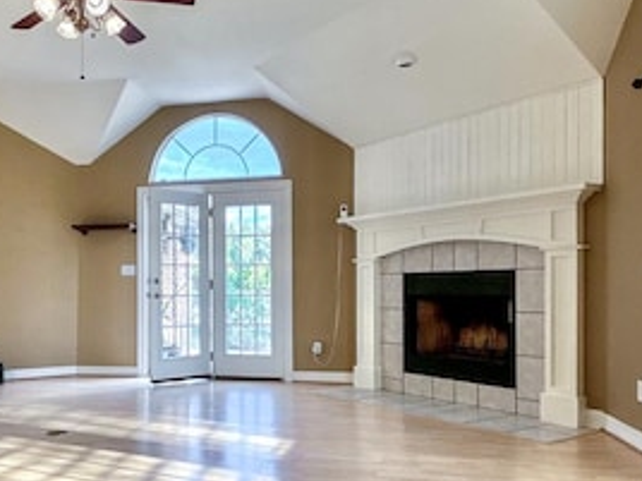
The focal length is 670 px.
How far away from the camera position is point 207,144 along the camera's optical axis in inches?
313

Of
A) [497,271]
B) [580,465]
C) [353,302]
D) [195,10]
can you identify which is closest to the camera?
[580,465]

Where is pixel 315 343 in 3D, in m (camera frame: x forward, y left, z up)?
(7.54, 0.12, -1.17)

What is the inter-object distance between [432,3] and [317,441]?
3.20 m

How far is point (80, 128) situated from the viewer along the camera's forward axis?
7328 millimetres

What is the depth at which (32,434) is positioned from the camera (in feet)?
15.0

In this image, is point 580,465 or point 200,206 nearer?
point 580,465

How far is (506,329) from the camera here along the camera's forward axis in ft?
19.6

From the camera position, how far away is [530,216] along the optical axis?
5.70 m

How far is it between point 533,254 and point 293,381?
9.82ft

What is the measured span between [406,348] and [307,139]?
8.38 feet

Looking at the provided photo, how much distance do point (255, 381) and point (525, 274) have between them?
3.21 meters

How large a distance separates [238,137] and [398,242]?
7.70 ft

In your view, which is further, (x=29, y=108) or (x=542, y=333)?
(x=29, y=108)

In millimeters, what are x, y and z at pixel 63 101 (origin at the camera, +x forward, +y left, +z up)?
(7020, 2795, 1484)

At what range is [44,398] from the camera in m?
6.07

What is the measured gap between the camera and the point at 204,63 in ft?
21.0

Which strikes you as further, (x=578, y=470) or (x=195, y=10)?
(x=195, y=10)

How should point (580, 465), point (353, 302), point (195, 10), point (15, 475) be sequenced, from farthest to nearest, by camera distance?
point (353, 302)
point (195, 10)
point (580, 465)
point (15, 475)

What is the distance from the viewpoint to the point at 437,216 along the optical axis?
6.46 meters

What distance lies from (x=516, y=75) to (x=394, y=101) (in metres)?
1.18

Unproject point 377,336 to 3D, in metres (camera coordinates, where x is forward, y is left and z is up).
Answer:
(7.12, -0.53, -1.02)

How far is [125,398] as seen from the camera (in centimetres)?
623
